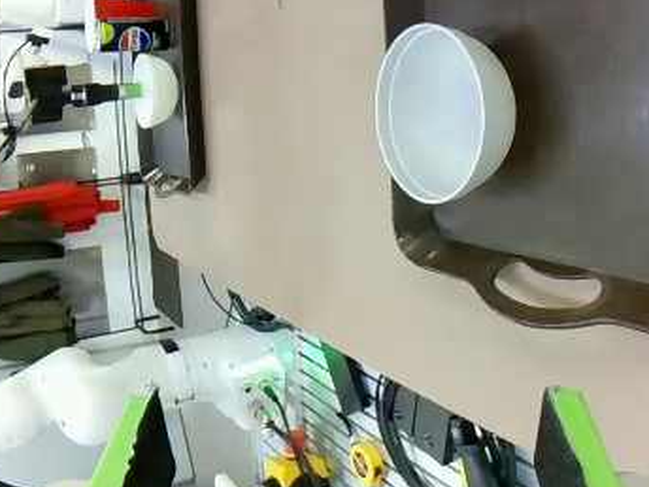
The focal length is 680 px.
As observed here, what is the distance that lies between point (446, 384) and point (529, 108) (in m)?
0.234

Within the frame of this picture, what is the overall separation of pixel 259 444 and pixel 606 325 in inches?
35.70

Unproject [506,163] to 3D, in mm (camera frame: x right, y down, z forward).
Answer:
(120, -53, 440)

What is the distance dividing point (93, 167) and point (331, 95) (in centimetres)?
396.0

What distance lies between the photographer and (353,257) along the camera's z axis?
24.98 inches

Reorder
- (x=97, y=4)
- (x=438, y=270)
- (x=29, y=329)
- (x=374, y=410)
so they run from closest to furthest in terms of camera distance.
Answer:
(x=438, y=270), (x=374, y=410), (x=97, y=4), (x=29, y=329)

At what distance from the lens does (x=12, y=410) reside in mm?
993

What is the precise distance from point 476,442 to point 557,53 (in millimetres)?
448

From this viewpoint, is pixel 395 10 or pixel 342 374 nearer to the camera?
pixel 395 10

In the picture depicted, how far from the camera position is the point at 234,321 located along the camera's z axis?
4.096 feet

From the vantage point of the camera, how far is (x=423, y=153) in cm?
46.2

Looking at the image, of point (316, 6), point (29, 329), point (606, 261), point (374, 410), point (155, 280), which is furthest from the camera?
point (155, 280)

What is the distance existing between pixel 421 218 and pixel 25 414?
789 millimetres

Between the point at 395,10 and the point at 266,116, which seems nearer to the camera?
the point at 395,10

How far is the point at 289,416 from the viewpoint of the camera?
3.716 ft

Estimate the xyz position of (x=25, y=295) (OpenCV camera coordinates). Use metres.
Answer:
(-1.869, 0.334, 3.994)

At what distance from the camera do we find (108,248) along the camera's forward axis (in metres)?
4.315

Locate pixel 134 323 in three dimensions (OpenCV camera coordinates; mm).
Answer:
(-1275, 544, 4465)

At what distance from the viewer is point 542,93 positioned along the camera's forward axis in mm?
401

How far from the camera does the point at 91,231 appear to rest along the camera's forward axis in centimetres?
425.9

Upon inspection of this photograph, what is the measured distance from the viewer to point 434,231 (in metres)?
0.516

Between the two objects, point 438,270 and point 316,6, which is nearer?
point 438,270

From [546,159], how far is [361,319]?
0.926 ft
